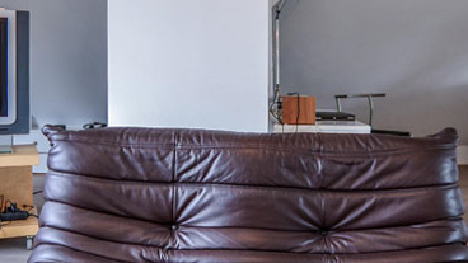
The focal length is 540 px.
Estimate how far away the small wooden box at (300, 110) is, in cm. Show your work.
Edges: (281, 110), (316, 110)
True span: about 17.8 cm
Span in pixels = 316 - 281 = 35 px
Distance from the camera = focal length * true span / span in pixels = 540 * 17.8 / 35 = 274.6 cm
